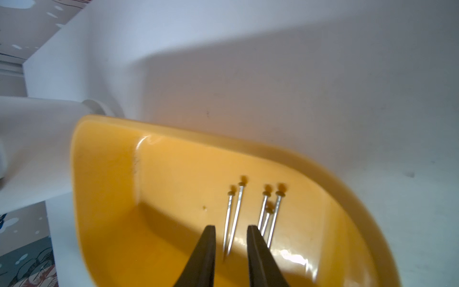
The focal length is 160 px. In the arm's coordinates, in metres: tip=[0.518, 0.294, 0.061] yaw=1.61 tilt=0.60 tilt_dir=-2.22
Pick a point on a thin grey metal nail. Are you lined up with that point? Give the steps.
Thin grey metal nail: pixel (241, 183)
Spot straight below the gripper: (257, 200)
Error right in the picture: about -0.015 m
Error up in the picture: about 0.012 m
Picture right, in the arm's axes = (cos(yaw), sin(yaw)) = (cos(1.61), sin(1.61)) = (-0.039, 0.999)
Picture up, in the arm's axes = (-sin(yaw), cos(yaw)) = (-0.999, -0.039)
Move = error right * picture right + error up * picture up = -0.015 * (-0.039, 0.999) + 0.012 * (-0.999, -0.039) = (-0.011, -0.015) m
Goal = tip + move = (0.518, 0.294) + (-0.011, -0.015) = (0.507, 0.279) m
Distance to move = sqrt((-0.011)^2 + (-0.015)^2) = 0.019 m
Lined up (within 0.02 m)? 0.019 < 0.02, so yes
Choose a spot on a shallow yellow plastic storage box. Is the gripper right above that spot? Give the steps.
Shallow yellow plastic storage box: pixel (155, 176)
Spot straight below the gripper: (257, 200)
Error right in the picture: about -0.125 m
Error up in the picture: about 0.002 m
Picture right, in the arm's axes = (cos(yaw), sin(yaw)) = (cos(1.61), sin(1.61)) = (-0.039, 0.999)
Picture up, in the arm's axes = (-sin(yaw), cos(yaw)) = (-0.999, -0.039)
Move = error right * picture right + error up * picture up = -0.125 * (-0.039, 0.999) + 0.002 * (-0.999, -0.039) = (0.003, -0.125) m
Goal = tip + move = (0.518, 0.294) + (0.003, -0.125) = (0.521, 0.169) m
Distance to move = sqrt(0.003^2 + (-0.125)^2) = 0.125 m
Lined up (within 0.02 m)? 0.125 >= 0.02, so no
